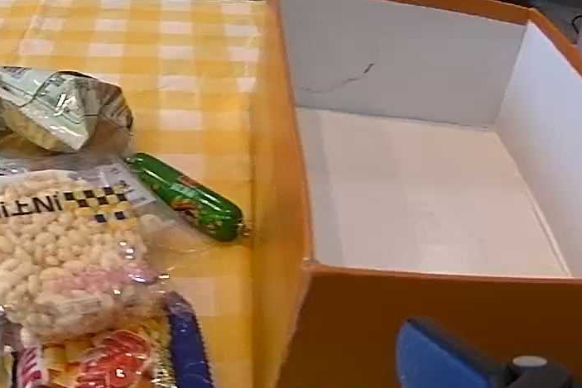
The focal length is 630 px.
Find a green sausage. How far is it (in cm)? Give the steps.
Pixel: (185, 199)
Endpoints: (126, 163), (244, 234)
Size in the image = sqrt((244 - 126)**2 + (234 - 163)**2) = 138 px
Actual size ~ 9.0 cm
Distance = focal length * actual size / size in the image = 630 * 9.0 / 138 = 41.1 cm
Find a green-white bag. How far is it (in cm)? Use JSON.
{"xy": [45, 104], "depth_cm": 37.4}
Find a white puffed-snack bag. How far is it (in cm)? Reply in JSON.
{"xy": [61, 253], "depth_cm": 27.4}
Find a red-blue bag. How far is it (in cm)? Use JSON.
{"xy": [111, 381], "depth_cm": 25.8}
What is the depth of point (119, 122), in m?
0.415
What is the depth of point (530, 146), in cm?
44.4
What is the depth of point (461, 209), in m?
0.417
